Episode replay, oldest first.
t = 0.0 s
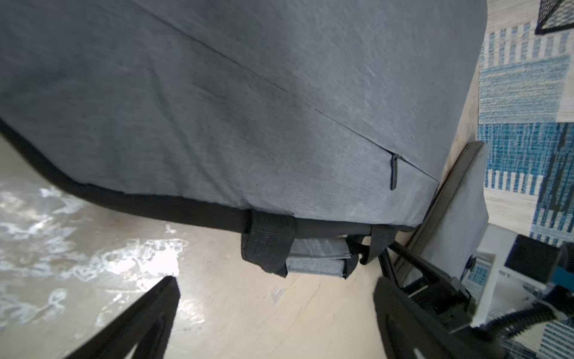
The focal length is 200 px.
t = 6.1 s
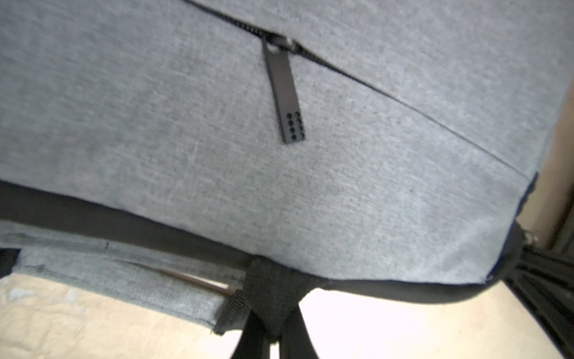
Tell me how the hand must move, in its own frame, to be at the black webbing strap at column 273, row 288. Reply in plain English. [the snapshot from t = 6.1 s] Move the gripper 0.3cm to the left, 1.2cm up and 0.9cm back.
